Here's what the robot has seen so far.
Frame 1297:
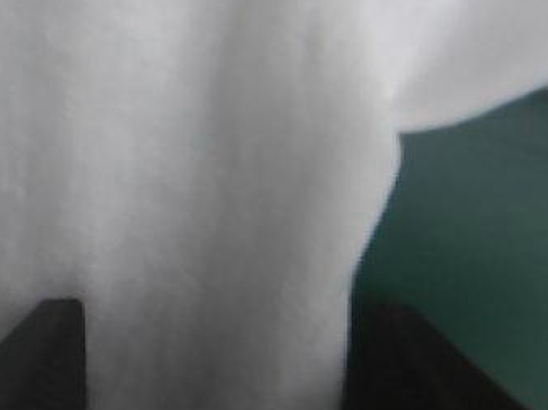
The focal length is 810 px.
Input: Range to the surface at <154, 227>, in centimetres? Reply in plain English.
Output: Roughly 12.2 cm.
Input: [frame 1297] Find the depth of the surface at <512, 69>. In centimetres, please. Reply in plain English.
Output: It's about 12.2 cm away.
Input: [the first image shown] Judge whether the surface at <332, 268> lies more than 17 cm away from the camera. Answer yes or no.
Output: no
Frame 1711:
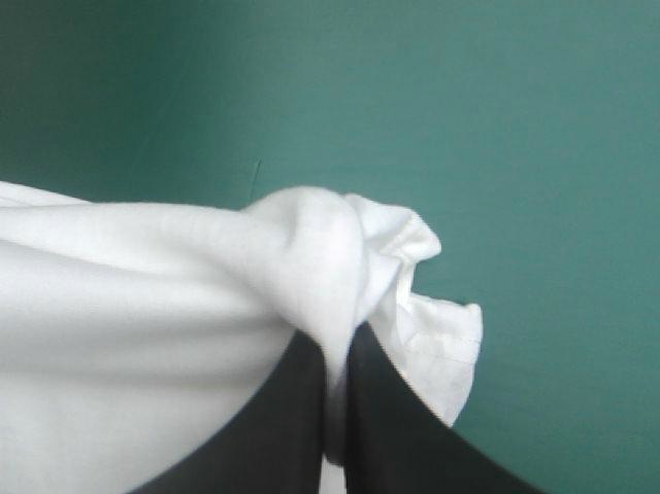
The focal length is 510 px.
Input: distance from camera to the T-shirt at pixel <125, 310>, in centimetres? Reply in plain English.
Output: About 14.7 cm.
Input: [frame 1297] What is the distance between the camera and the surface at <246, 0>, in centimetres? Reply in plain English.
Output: The camera is 11.7 cm from the surface at <246, 0>.
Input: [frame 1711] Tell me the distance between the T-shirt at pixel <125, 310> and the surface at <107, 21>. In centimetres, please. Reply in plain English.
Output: The distance is about 12.4 cm.
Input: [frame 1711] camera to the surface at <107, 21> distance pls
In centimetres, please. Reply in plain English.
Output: Roughly 20.5 cm.
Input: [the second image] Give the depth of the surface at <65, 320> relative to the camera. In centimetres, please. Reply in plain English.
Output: Around 15.0 cm.
